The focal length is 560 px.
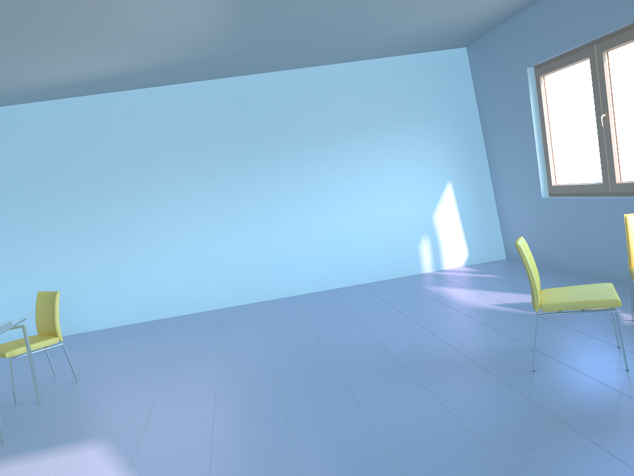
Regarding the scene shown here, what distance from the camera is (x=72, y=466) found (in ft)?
9.13

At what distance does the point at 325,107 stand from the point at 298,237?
1.49m

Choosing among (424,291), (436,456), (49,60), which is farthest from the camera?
(424,291)

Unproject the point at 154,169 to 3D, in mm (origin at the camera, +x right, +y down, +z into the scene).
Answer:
(-1746, -737, 6025)

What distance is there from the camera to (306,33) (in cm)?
491

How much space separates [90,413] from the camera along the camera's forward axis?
11.5 feet

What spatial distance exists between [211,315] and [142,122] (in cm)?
220

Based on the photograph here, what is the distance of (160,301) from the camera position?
613 centimetres

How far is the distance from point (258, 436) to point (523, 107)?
4.30 meters

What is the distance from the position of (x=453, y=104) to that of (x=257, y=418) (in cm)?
471

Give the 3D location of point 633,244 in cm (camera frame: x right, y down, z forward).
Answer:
(198, 4, 351)

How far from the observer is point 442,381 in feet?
10.2

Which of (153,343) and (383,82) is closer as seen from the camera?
(153,343)

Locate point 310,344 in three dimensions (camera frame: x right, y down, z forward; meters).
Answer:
(-0.05, 0.81, 4.26)

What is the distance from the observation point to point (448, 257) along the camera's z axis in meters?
6.41

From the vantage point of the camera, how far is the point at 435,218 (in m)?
6.40

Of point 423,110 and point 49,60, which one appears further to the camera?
point 423,110

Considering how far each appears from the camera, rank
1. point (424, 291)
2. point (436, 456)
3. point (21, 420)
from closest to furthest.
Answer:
point (436, 456) → point (21, 420) → point (424, 291)

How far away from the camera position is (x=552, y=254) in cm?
550

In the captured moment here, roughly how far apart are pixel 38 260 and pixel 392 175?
3965 millimetres

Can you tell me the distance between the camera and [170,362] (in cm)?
436

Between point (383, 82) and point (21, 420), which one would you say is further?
point (383, 82)

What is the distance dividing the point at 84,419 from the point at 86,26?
2.60 meters
